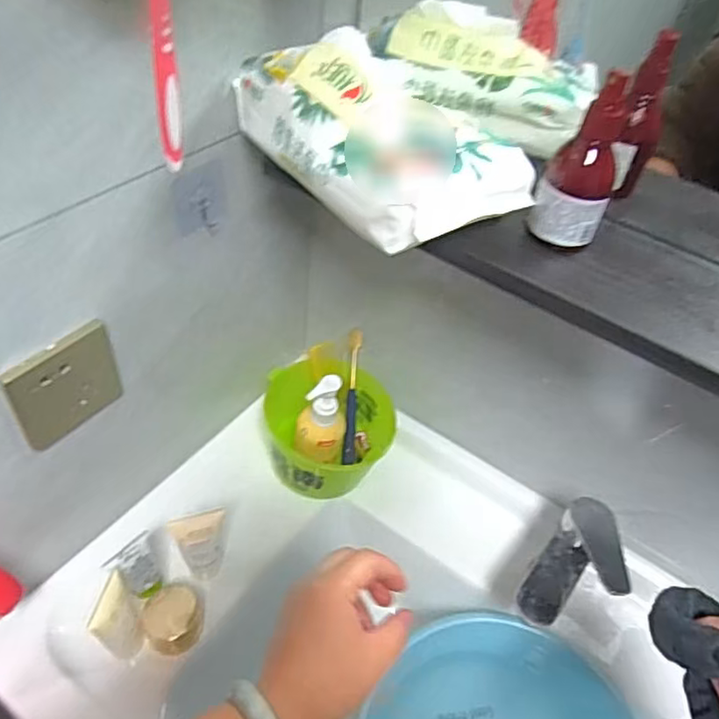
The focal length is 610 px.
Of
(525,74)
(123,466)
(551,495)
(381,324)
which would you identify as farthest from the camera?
(381,324)

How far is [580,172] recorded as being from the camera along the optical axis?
39.0 cm

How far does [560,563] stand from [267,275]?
413 millimetres

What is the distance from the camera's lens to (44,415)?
0.47 metres

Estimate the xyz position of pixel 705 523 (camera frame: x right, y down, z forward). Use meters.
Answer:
(0.347, 0.164, 0.608)

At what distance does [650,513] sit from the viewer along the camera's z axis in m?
0.62

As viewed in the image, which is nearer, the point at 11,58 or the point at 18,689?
the point at 11,58

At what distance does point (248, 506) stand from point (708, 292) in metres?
0.48

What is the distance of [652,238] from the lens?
1.448 feet

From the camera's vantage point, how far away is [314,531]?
26.66 inches

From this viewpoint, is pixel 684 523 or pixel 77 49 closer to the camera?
pixel 77 49

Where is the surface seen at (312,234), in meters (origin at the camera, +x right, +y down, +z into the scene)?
(-0.053, -0.142, 0.686)

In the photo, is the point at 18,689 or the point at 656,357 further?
the point at 18,689

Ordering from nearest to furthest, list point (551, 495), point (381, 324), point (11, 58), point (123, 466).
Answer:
point (11, 58) → point (123, 466) → point (551, 495) → point (381, 324)

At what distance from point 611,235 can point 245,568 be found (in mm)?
478

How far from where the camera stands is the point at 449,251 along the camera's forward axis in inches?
16.13

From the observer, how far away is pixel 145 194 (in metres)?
0.46

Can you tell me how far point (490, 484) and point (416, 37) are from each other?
464 millimetres

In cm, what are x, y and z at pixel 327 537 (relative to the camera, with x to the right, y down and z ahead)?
(-3.6, 20.0, 68.0)

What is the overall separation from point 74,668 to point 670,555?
1.928 ft

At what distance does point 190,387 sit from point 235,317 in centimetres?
8.8

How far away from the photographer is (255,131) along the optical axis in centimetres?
47.0

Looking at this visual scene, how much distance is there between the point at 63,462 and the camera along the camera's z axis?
52.5cm
